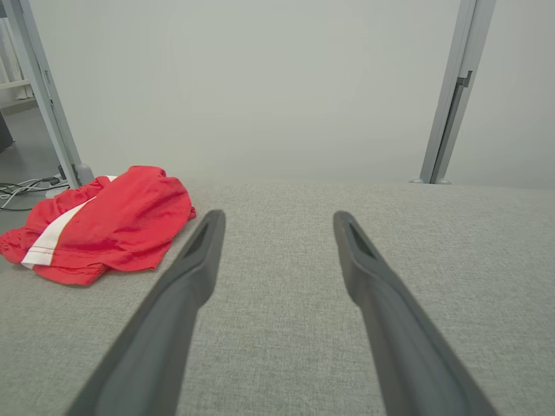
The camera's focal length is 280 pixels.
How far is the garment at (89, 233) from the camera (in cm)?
28.7
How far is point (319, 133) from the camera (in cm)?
69.8
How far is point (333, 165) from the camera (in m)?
0.736
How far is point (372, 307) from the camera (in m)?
0.069
